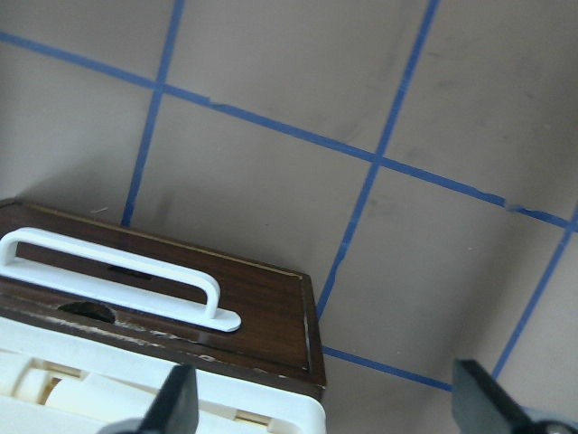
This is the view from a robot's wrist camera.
How far in front of the end effector tip, along its axis, is the white bar handle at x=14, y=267? A rough figure will do.
It's 6in.

Horizontal alignment with the white bar handle requires moving which way, left or right?
Left.

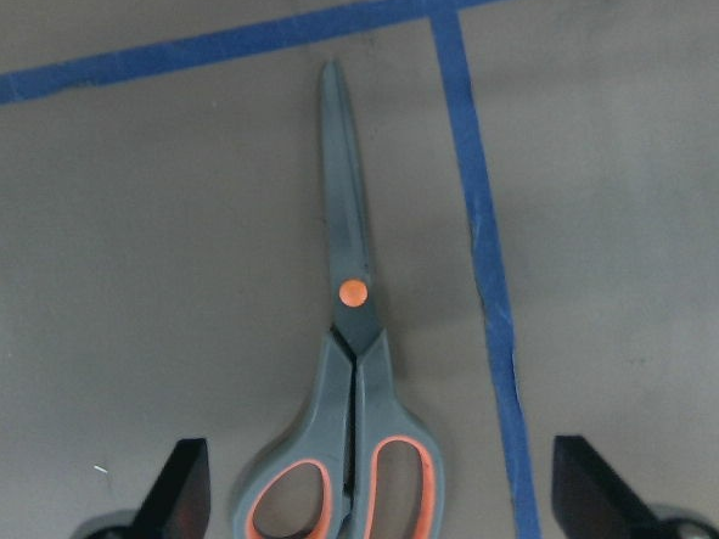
How far in front of the end effector tip, along its axis, is the scissors? A rough figure will do.
It's 2in.

